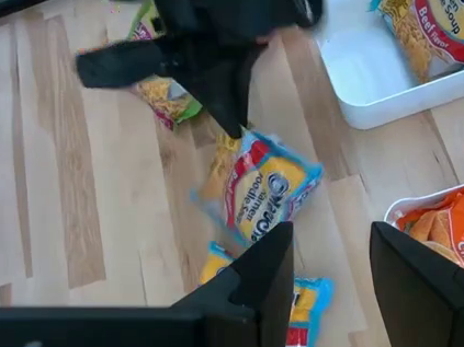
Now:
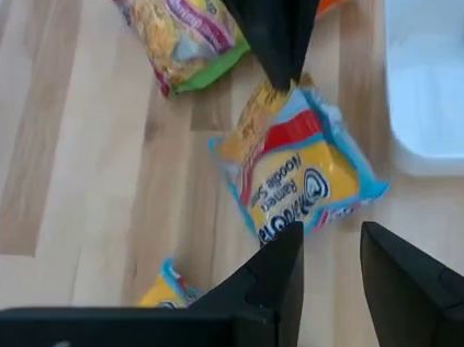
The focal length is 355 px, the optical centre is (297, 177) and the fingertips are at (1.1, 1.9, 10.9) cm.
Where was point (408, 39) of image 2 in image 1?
[333, 37]
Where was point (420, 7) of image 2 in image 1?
[333, 14]
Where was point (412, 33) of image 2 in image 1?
[335, 33]
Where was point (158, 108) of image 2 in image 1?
[166, 140]
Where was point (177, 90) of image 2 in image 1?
[177, 121]
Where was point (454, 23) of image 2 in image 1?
[358, 18]
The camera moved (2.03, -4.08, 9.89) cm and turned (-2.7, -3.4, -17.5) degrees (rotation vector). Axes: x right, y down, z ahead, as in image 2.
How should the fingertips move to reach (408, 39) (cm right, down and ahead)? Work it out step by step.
Match in image 1: (333, 37)
Lens distortion: small
Without the rotation = (333, 37) rotated by (2.7, 3.4, 17.5) degrees = (399, 37)
Parallax in x = 399 − 408 = -9 px, too small to triangulate
Depth ≈ 29.9 cm
Right of the camera = (x − centre x) × depth / focal length = (408 − 297) × 29.9 / 355 = 9.3 cm
Down from the camera = (y − centre y) × depth / focal length = (39 − 177) × 29.9 / 355 = -11.6 cm
Offset = (right, down, depth) − fingertips = (9.3, -11.6, 29.9) − (1.1, 1.9, 10.9) = (8.2, -13.5, 19.0) cm
Between the fingers? no
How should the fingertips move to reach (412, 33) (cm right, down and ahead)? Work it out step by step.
Match in image 1: (335, 33)
Lens distortion: small, but the shift is too small to rely on once the turn is undone
Depth ≈ 29.5 cm
Right of the camera ≈ 9.7 cm
Down from the camera ≈ -12.1 cm
Offset = (right, down, depth) − fingertips = (9.7, -12.1, 29.5) − (1.1, 1.9, 10.9) = (8.6, -14.0, 18.6) cm
Between the fingers? no
